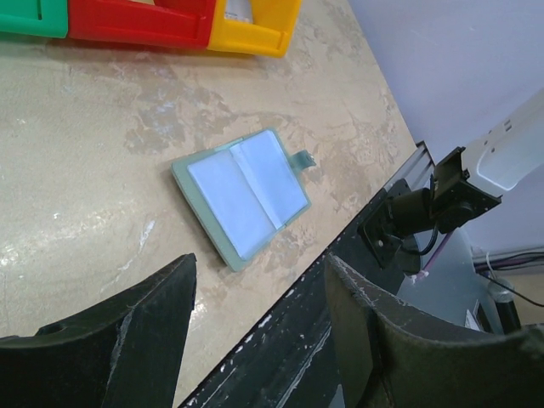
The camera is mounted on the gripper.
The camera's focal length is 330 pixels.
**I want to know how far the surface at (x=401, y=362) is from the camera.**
6.1 cm

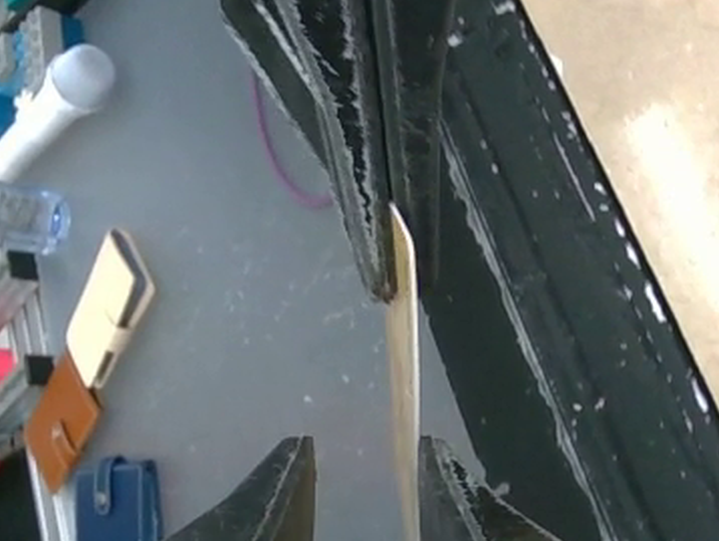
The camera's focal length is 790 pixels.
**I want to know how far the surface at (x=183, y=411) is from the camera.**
55.1 cm

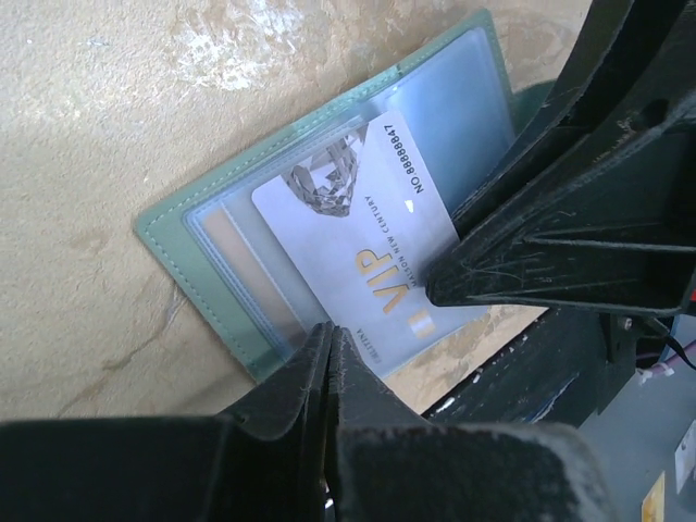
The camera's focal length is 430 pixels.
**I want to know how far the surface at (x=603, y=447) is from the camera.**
36.2 cm

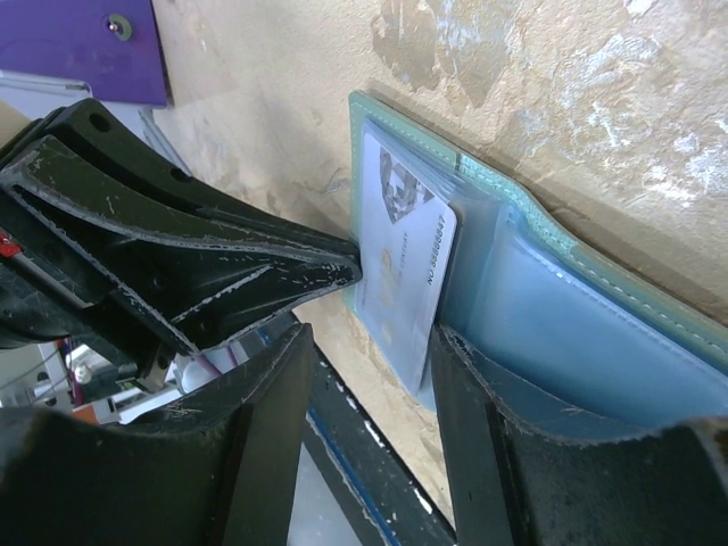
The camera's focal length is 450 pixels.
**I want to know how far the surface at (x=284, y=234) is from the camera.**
17.9 cm

